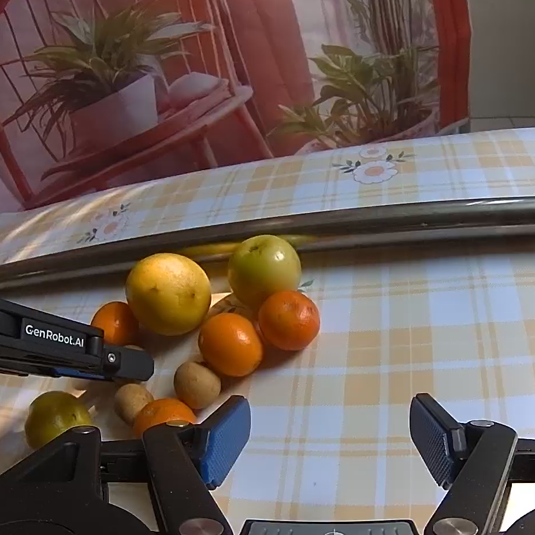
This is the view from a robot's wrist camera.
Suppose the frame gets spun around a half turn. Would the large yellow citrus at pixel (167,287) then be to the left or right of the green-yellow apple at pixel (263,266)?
right
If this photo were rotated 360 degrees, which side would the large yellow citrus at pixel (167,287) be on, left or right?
left
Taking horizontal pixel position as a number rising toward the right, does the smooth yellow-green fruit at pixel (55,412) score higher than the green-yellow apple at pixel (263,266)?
no
